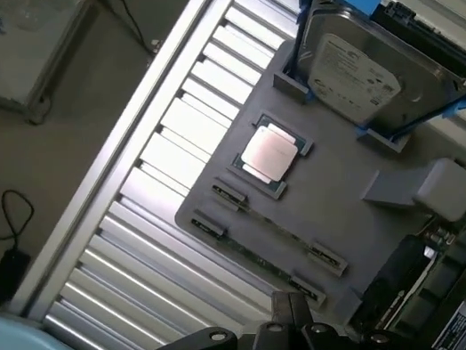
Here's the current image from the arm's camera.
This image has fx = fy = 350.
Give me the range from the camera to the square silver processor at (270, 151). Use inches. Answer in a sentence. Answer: The square silver processor at (270, 151) sits 12.5 inches from the camera.
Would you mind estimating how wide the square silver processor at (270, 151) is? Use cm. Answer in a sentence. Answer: The estimated width of the square silver processor at (270, 151) is 4.2 centimeters.
